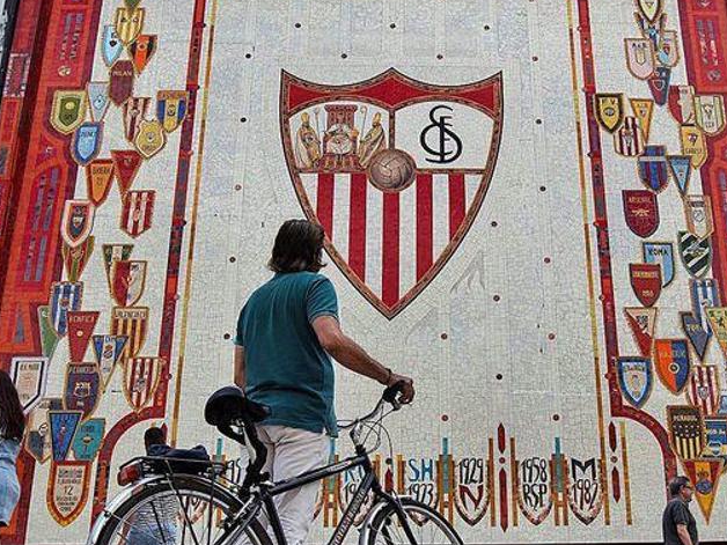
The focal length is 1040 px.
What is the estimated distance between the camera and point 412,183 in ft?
51.5

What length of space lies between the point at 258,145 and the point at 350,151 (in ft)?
4.56

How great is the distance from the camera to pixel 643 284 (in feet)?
49.0

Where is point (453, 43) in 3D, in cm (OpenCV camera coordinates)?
(146, -371, 1672)

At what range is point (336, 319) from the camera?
6.07m

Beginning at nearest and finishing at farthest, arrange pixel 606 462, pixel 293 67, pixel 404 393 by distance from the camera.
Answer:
1. pixel 404 393
2. pixel 606 462
3. pixel 293 67

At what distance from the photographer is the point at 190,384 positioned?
47.7ft

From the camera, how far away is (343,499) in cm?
1364

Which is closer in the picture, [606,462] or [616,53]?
[606,462]

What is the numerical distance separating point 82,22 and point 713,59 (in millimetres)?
10291

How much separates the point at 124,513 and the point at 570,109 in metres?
12.3

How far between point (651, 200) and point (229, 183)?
635 centimetres

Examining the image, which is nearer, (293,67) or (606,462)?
(606,462)

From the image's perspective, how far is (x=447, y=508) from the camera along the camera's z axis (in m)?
13.7

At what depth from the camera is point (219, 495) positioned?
5385 mm

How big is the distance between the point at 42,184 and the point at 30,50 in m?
2.41

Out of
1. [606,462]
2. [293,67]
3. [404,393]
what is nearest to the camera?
[404,393]

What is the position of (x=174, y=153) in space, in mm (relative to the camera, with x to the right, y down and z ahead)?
(-2844, -1802, 15967)

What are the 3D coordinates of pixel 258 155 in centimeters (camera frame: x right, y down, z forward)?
(-157, -177, 1590)

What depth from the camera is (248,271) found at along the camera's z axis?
1514cm

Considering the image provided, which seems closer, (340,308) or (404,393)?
(404,393)

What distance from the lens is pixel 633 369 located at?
14416 mm

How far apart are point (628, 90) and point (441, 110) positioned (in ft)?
9.90
